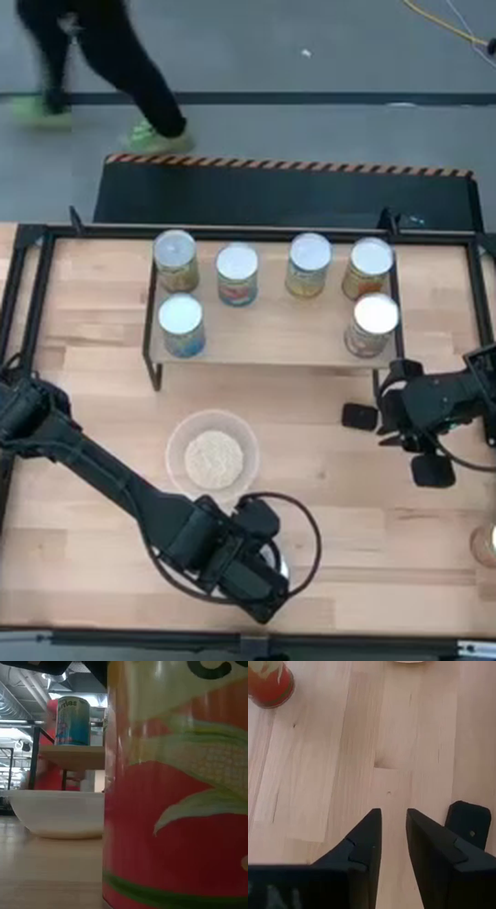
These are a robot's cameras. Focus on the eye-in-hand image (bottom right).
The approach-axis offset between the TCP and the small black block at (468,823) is 0.107 meters.
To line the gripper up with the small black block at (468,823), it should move 0.088 meters right and 0.063 meters down.
